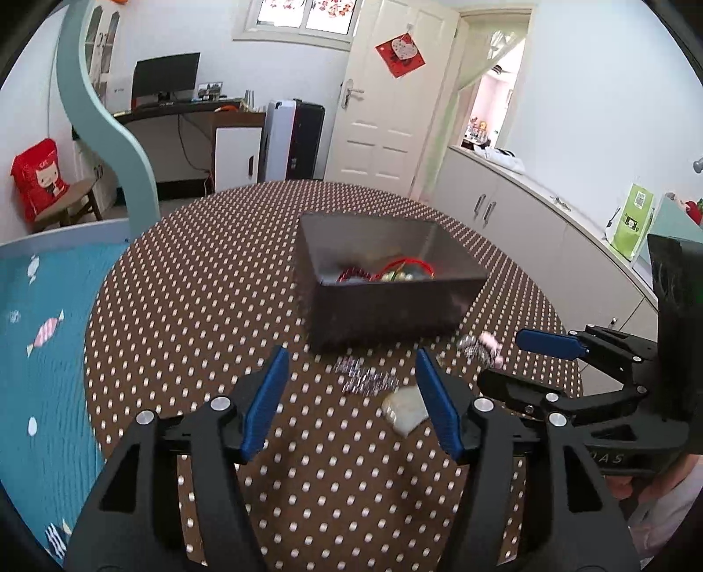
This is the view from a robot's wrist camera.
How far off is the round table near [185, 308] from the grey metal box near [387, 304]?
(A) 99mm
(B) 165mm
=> B
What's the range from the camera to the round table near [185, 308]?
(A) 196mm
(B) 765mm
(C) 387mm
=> A
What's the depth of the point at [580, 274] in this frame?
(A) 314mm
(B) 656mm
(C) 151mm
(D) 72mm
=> B
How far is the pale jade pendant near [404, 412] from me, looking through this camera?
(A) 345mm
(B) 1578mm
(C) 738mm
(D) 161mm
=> D
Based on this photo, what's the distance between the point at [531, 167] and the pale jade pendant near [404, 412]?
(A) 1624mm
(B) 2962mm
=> A
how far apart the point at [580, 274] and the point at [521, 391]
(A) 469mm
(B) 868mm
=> B
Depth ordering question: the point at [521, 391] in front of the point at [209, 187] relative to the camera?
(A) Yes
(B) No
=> A
